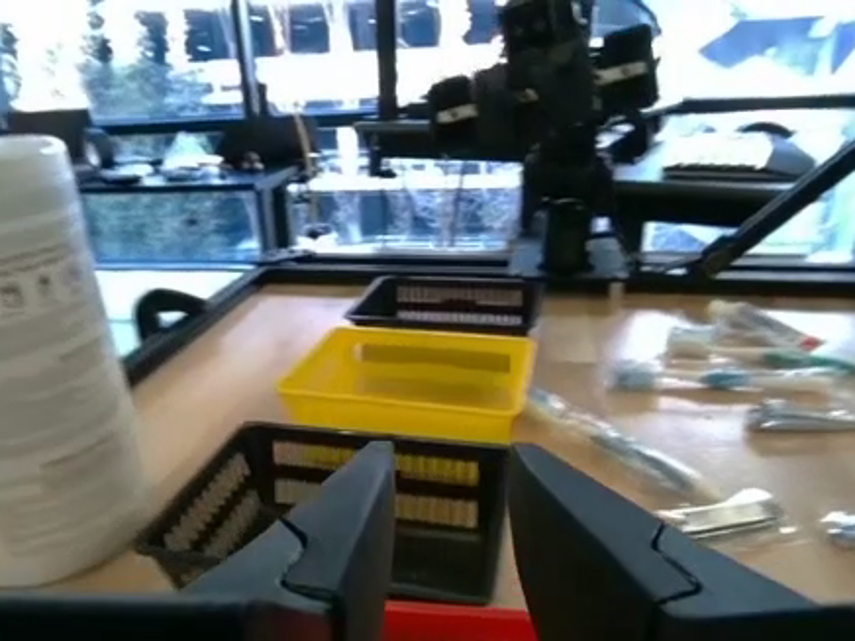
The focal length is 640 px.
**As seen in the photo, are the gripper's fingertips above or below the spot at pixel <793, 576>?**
above

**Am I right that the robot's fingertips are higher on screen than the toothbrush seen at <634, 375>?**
no

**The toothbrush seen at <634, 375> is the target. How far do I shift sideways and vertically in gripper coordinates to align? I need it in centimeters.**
right: 18 / down: 13

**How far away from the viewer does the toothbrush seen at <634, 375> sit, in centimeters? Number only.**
50

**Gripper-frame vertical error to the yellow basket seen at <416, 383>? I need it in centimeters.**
down: 12

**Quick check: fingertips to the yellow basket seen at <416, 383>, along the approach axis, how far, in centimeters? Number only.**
34

